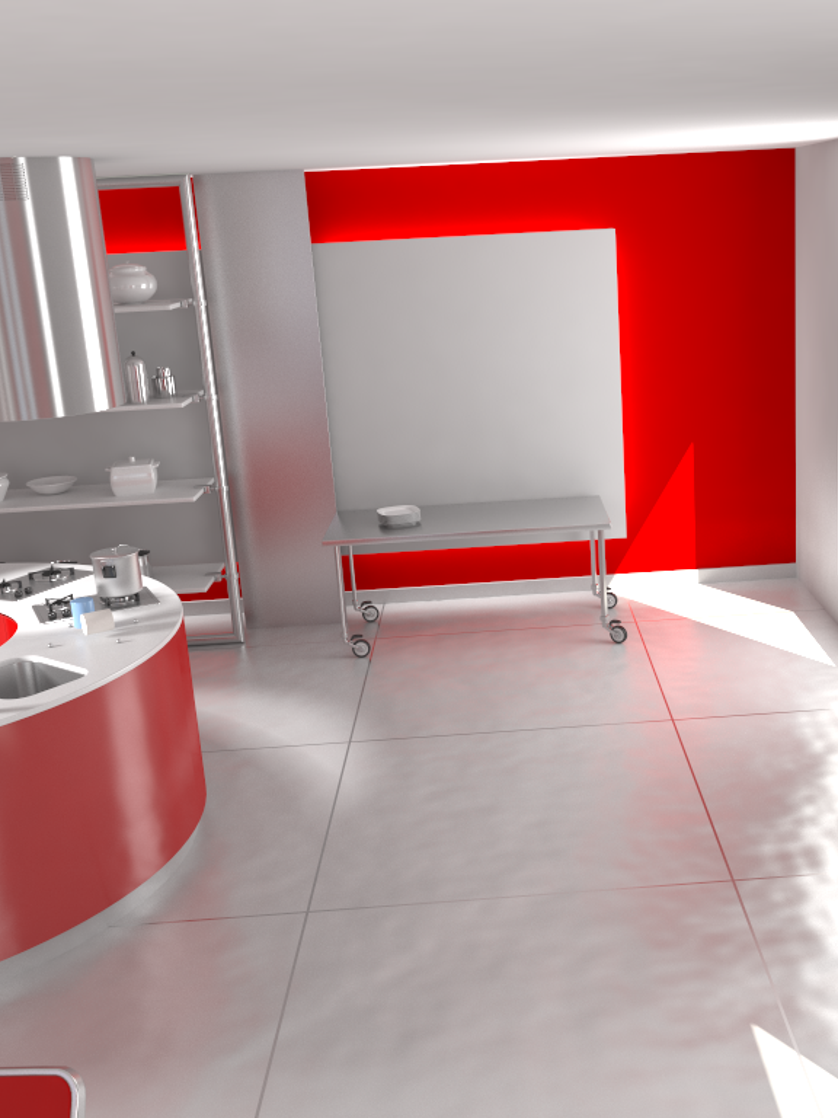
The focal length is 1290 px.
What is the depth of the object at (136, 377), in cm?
688.7
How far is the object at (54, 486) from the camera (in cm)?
724.3
